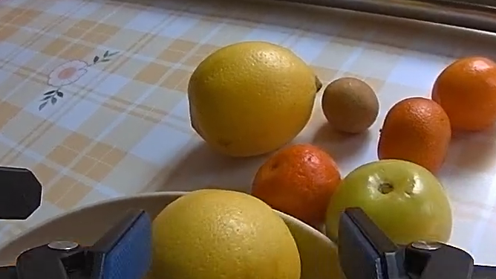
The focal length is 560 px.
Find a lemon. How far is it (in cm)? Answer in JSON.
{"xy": [252, 94], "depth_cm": 25.1}
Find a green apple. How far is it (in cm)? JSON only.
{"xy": [404, 199], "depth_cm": 18.8}
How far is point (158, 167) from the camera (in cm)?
28.7
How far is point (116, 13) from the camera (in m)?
0.443
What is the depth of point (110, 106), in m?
0.340
